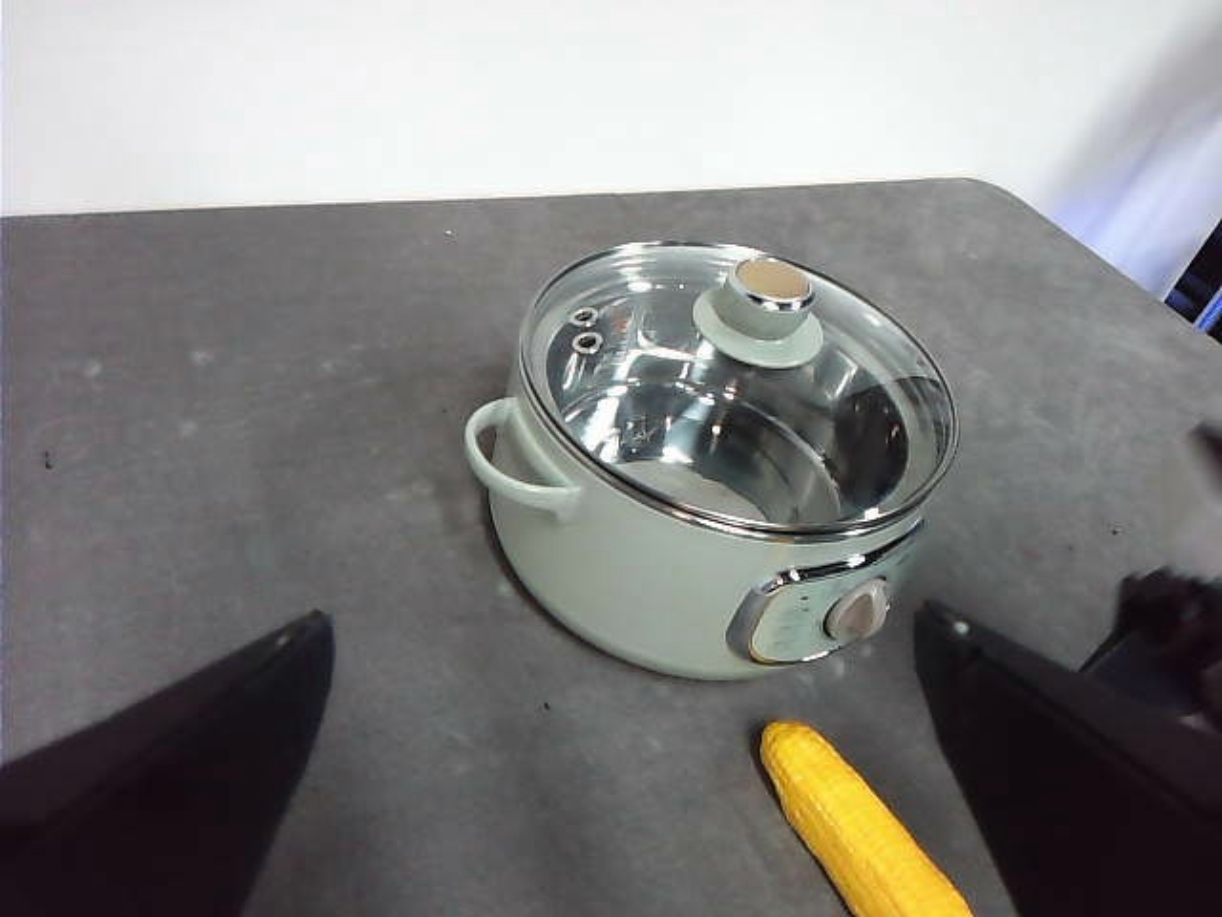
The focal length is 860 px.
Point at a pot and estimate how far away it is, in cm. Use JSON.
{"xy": [722, 449], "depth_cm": 59.3}
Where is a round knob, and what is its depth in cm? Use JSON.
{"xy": [860, 612], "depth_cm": 43.0}
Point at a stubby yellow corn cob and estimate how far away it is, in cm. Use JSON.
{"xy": [884, 877], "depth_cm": 38.4}
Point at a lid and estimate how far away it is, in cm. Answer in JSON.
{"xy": [728, 352], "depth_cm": 43.0}
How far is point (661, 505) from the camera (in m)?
0.392
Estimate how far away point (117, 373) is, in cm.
57.2
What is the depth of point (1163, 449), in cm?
76.1
